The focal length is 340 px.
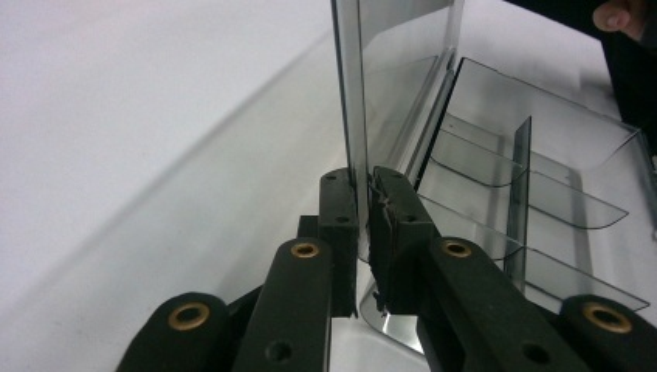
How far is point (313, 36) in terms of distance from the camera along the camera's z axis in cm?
29.6

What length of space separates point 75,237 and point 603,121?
1.005 feet

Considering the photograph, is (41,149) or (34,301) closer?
(34,301)

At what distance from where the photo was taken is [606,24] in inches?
10.51

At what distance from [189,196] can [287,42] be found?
0.561 ft

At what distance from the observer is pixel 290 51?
0.895 feet

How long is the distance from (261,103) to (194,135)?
0.051m

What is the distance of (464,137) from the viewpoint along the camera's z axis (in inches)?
9.66

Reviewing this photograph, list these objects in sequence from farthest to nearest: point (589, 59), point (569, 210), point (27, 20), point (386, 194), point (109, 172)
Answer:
point (589, 59) > point (27, 20) > point (569, 210) > point (109, 172) > point (386, 194)

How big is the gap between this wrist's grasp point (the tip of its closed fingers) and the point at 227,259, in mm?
73

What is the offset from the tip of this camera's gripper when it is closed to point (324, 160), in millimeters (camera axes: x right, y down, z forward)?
(-12, -23, 90)

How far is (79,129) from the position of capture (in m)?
0.183

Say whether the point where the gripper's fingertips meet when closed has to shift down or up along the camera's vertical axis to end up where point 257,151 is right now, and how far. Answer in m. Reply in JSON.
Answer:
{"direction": "up", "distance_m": 0.028}

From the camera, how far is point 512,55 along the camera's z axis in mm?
351

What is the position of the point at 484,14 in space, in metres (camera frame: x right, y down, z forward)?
(0.188, -0.208, 0.405)

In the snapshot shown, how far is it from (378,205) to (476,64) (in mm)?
182

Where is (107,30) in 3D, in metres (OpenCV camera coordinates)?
(-0.161, -0.114, 0.242)

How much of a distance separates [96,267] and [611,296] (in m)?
0.233

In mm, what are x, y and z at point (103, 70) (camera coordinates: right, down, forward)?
(-146, -75, 215)

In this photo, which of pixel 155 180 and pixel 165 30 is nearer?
pixel 155 180

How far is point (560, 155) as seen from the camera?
249 mm

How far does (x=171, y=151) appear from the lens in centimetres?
18.6

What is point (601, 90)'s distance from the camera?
1.117 ft

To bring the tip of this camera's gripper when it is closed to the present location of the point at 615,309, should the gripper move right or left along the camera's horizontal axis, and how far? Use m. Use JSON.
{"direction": "right", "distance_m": 0.040}

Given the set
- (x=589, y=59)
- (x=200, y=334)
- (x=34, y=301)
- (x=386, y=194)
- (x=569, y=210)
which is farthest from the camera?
(x=589, y=59)

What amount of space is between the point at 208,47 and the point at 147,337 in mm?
248
